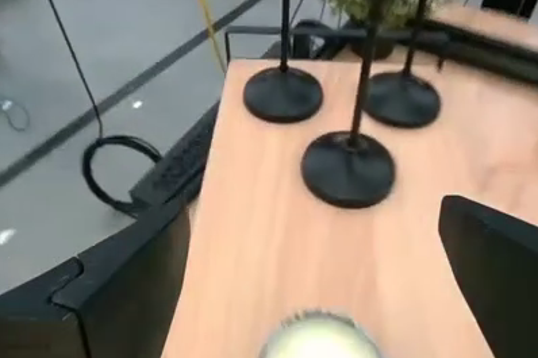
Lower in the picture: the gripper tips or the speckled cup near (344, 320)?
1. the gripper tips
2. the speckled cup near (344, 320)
2.

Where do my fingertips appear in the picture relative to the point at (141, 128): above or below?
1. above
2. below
2.

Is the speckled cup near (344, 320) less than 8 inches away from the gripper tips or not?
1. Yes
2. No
1.

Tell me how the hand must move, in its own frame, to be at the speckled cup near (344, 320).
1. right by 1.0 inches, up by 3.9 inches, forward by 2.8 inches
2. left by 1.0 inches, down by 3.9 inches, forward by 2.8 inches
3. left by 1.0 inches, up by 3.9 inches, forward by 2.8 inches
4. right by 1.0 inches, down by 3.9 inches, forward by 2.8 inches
4.

